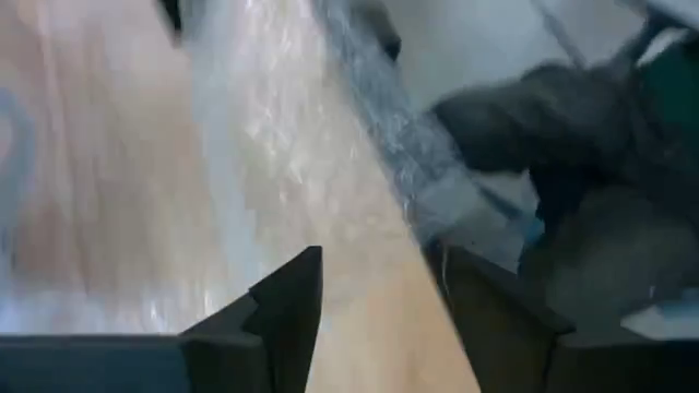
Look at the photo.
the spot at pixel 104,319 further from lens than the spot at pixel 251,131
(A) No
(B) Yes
A
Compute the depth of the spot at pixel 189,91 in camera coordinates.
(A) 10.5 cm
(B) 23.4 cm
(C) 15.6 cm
B
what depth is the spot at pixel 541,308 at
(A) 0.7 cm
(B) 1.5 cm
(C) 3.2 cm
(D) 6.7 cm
D
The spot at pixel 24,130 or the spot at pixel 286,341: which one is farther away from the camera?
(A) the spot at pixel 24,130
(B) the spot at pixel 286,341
A
